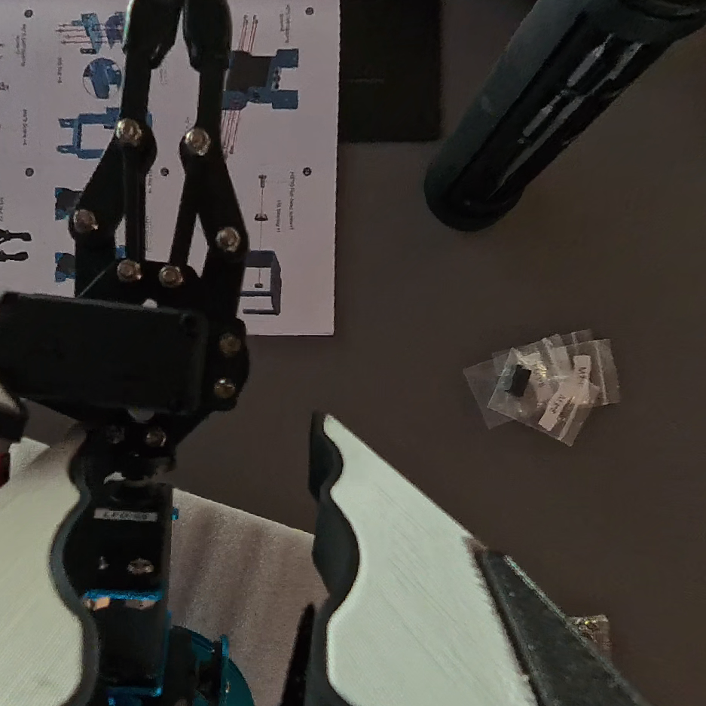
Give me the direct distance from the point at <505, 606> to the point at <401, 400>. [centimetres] 31.5 cm.
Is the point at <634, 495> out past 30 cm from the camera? Yes.
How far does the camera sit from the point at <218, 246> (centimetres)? 15.3 cm.
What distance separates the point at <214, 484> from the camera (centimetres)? 36.1 cm.
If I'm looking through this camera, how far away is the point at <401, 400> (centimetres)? 39.8 cm.
